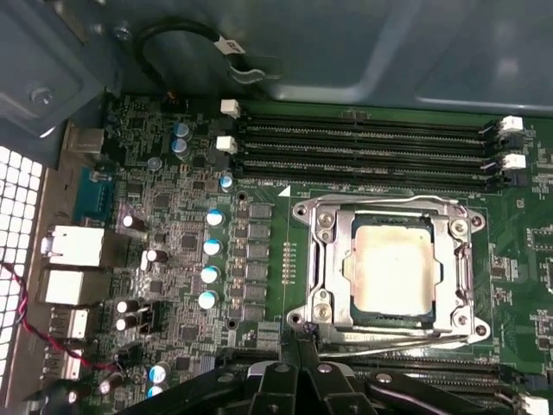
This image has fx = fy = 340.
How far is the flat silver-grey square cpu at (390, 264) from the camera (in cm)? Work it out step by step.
Actual span ≈ 4.4 cm
Edge pixels: (385, 314), (394, 226)
Apparent span = √((394 - 385)² + (314 - 226)²) = 88 px
Distance = focal length × actual span / apparent span = 340 × 4.4 / 88 = 17.0 cm
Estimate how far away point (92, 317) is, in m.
0.165
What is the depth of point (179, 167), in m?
0.190
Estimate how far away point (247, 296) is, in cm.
17.1
